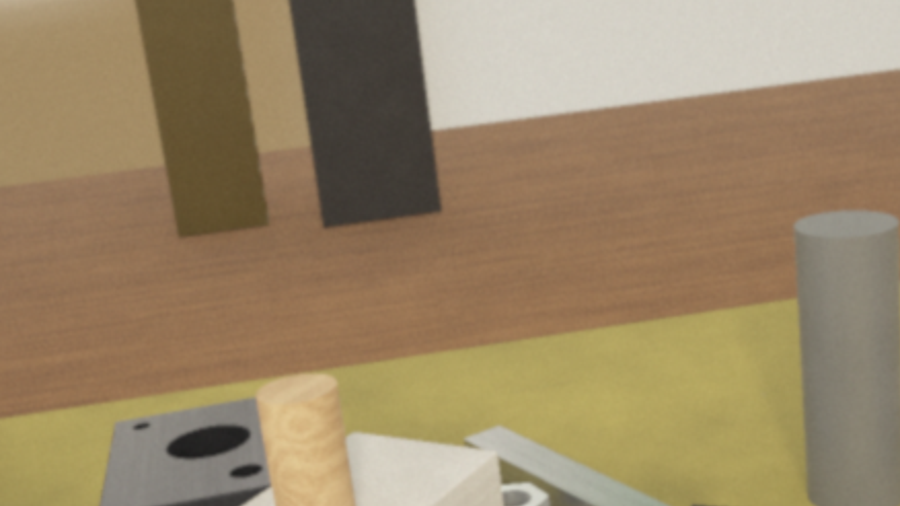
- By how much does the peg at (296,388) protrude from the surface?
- about 0.032 m
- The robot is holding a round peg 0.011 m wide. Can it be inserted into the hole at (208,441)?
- yes
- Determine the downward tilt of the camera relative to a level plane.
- about 15°
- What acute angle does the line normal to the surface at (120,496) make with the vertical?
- about 0°
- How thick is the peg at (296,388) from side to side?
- about 0.016 m
